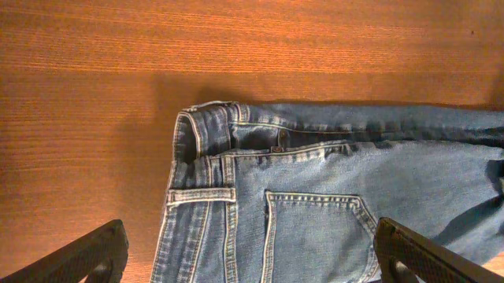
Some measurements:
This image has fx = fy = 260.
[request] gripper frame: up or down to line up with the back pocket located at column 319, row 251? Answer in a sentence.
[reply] To aim directly at the back pocket located at column 319, row 251, the end effector must shift, in its own frame, down.
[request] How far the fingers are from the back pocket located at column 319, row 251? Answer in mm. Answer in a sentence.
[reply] The Euclidean distance from the gripper fingertips to the back pocket located at column 319, row 251 is 226 mm.
